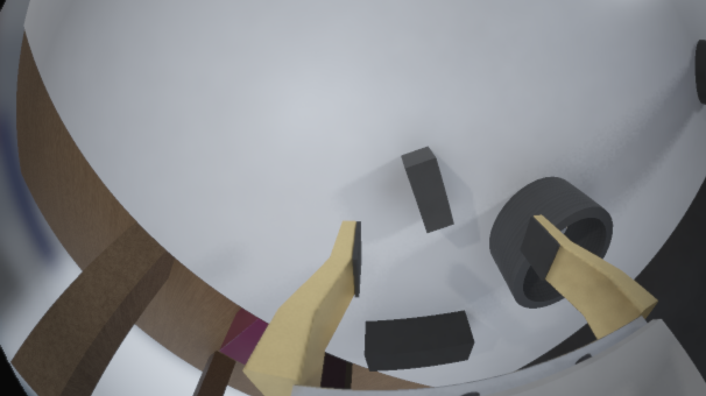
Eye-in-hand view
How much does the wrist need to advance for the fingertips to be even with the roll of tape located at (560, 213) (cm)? around 0.8 cm
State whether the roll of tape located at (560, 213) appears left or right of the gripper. right
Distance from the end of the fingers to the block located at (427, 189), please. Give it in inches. around 1.3 in
